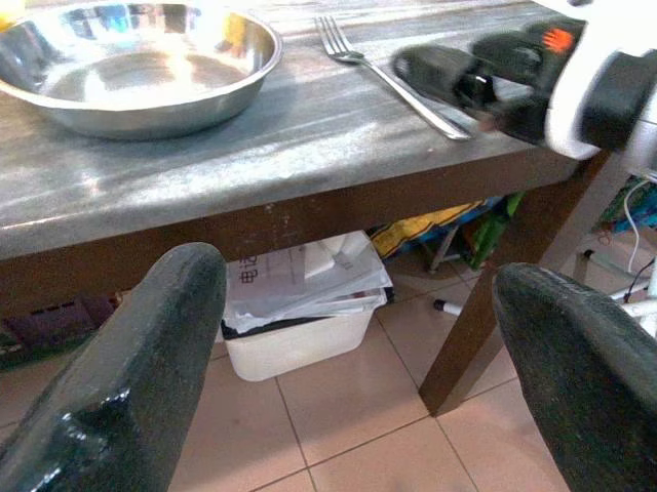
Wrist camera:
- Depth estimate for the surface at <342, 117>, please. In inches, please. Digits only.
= 10.2
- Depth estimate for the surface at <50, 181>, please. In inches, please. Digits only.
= 7.8
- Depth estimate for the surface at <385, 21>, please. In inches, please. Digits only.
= 15.4
